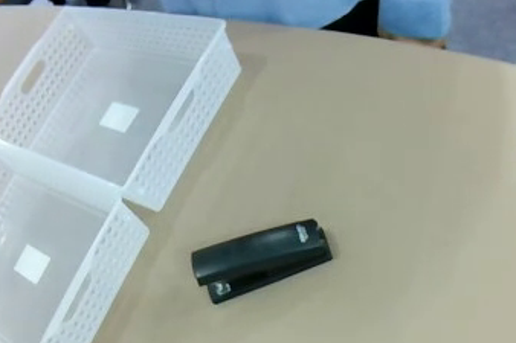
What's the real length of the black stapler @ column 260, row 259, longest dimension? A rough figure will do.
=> I'd guess 12 cm.
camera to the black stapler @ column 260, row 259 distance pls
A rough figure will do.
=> That's 46 cm.
